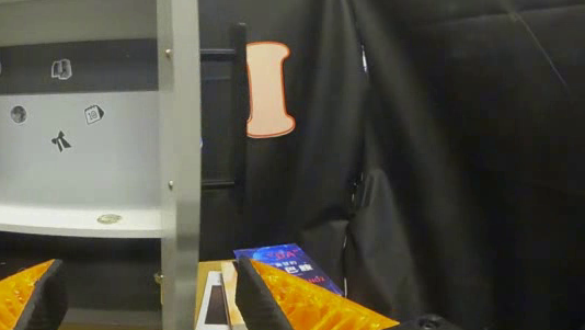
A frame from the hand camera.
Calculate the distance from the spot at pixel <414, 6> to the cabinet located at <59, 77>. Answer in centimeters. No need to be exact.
87

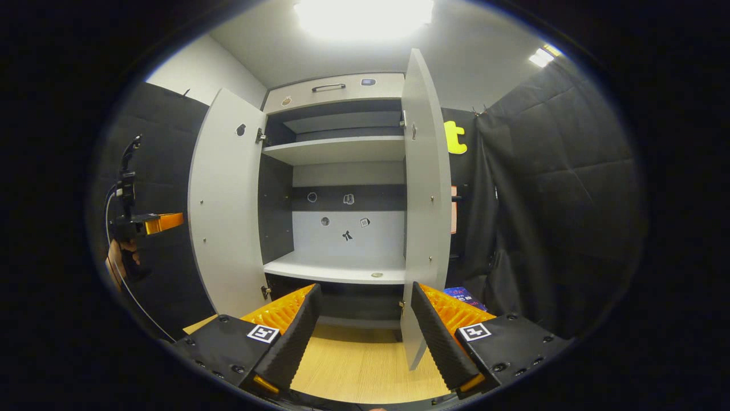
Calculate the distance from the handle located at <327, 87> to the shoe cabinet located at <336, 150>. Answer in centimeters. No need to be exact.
25

